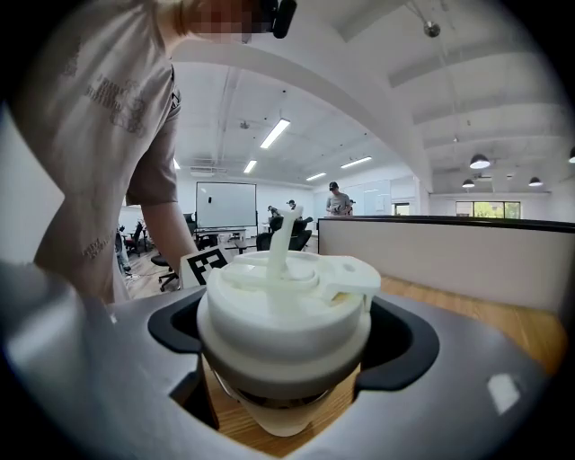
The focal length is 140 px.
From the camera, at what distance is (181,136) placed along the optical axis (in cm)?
317.8

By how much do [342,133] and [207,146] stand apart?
4.697 metres

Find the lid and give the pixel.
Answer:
(283, 314)

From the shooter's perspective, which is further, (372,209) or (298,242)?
(372,209)

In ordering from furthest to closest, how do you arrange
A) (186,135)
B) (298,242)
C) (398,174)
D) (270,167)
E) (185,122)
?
(270,167)
(398,174)
(186,135)
(185,122)
(298,242)

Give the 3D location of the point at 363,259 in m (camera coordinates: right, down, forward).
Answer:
(0.400, 0.174, 0.644)

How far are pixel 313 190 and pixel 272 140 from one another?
16.360 feet

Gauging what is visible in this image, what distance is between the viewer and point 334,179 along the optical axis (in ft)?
20.174

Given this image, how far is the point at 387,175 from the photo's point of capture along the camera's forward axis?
14.156 feet

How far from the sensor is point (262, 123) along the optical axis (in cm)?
335.4

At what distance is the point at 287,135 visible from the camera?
402.7 cm

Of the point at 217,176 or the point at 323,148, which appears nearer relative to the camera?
the point at 323,148

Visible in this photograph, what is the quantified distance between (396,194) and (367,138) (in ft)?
7.705

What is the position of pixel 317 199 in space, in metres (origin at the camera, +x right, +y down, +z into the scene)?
(1.649, -1.385, 7.084)

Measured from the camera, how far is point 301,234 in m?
1.145

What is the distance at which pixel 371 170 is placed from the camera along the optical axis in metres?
4.818

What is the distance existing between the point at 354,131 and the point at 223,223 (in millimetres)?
4678

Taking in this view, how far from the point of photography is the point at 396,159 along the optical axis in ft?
12.931
